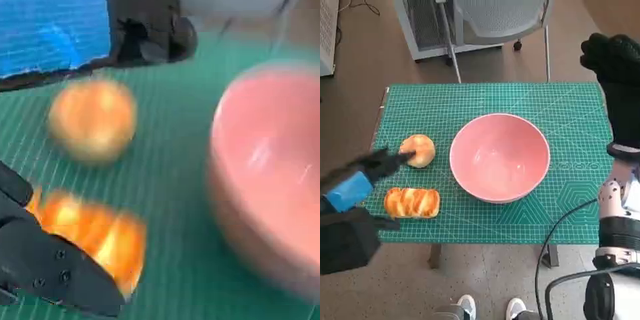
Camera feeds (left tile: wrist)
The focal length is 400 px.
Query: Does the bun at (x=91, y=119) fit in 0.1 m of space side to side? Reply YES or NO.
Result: YES.
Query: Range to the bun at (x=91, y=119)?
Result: 0.331 m.
